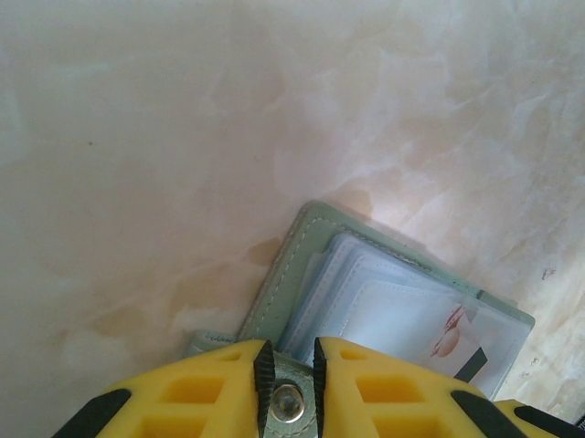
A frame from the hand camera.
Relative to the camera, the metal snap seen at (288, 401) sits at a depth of ten centimetres.
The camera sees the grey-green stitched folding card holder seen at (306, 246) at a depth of nine centimetres.
